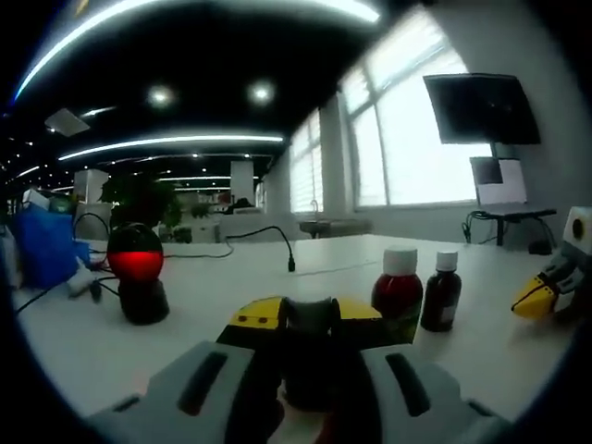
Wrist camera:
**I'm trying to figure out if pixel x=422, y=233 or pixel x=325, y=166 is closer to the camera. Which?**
pixel x=422, y=233

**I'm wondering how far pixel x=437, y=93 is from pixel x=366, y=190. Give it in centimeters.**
164

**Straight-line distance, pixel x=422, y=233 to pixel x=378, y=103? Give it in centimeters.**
154

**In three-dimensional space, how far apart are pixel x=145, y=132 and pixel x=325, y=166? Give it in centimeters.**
345

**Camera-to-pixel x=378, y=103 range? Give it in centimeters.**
189

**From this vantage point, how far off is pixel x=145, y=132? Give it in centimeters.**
255

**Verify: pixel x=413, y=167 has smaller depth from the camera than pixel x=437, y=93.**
No

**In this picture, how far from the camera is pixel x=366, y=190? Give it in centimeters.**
228

